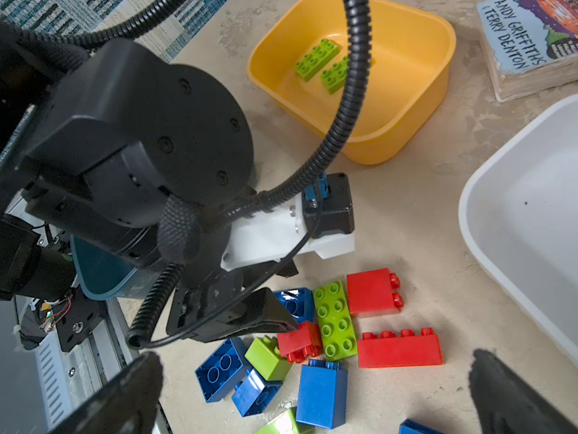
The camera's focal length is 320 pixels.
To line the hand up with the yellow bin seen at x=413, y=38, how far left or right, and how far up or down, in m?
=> 0.112 right, 0.074 up
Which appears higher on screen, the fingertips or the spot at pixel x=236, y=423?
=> the fingertips
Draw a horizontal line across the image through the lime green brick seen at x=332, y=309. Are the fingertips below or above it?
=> below
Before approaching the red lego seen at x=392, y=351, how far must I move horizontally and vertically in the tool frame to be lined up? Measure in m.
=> 0.060 right, 0.132 down
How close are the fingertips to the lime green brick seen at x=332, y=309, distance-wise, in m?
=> 0.216
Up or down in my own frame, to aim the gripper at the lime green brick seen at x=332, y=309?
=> down
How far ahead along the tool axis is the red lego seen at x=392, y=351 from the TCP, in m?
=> 0.115
